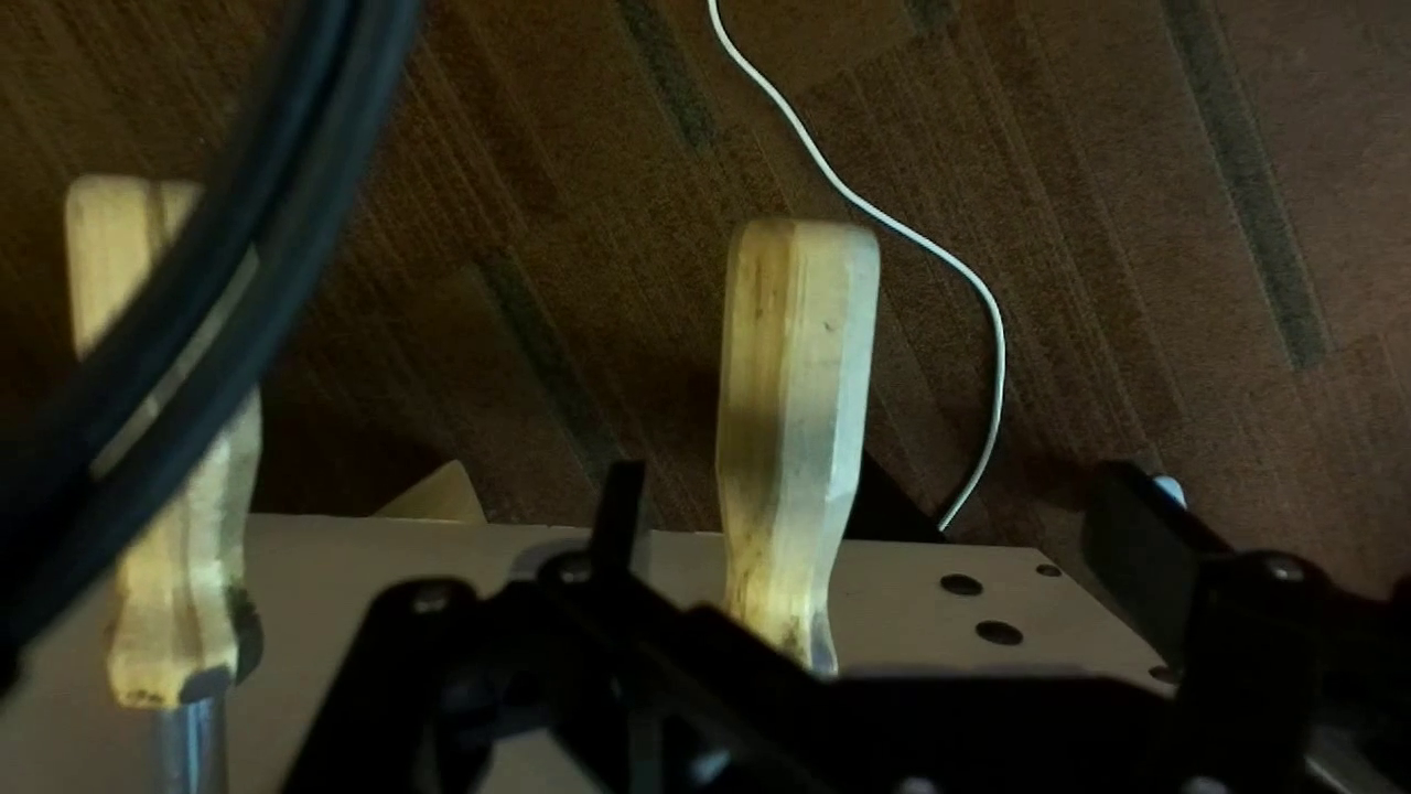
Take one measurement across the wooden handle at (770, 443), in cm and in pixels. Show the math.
True span ≈ 3.6 cm
Opposite edges: (717, 438), (861, 452)
Span in pixels = √((861 - 717)² + (452 - 438)²) = 145 px
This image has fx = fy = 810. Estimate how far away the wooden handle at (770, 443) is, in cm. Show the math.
Depth = focal length × true span / span in pixels = 810 × 3.6 / 145 = 20.1 cm
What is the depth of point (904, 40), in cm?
100.6
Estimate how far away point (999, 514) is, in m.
1.14
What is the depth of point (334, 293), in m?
1.02
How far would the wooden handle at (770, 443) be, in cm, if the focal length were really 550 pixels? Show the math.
Depth = focal length × true span / span in pixels = 550 × 3.6 / 145 = 13.7 cm
